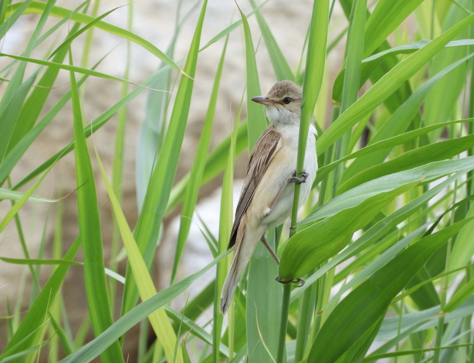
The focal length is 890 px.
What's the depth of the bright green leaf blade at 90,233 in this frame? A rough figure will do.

0.66 metres from the camera.

